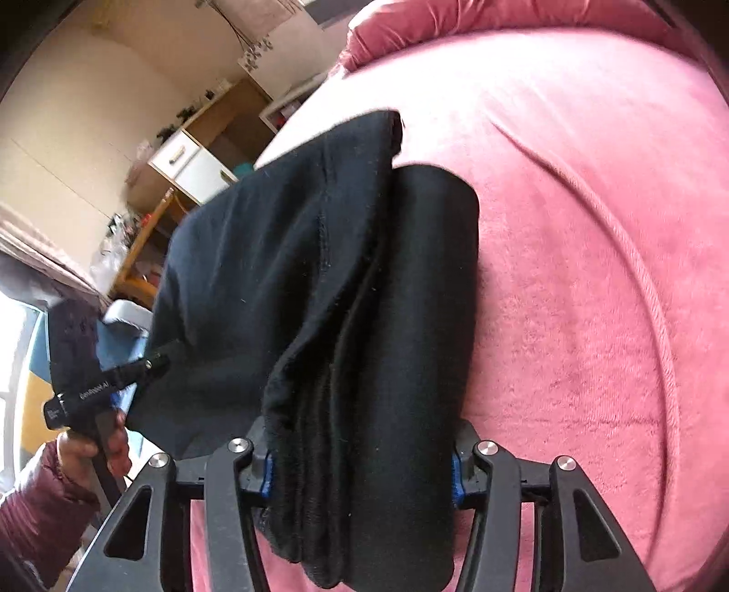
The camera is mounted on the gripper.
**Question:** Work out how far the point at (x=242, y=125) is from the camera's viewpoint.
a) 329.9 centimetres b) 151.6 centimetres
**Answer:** b

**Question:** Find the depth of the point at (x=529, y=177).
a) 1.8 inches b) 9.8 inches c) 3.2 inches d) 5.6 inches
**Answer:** d

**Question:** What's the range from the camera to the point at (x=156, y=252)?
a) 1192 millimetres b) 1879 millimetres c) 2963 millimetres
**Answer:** a

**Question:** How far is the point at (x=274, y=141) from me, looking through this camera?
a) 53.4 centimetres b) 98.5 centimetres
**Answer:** a

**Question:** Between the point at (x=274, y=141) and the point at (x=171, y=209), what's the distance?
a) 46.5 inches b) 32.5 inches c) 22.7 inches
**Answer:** b

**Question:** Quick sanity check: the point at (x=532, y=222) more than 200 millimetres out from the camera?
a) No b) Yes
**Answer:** a

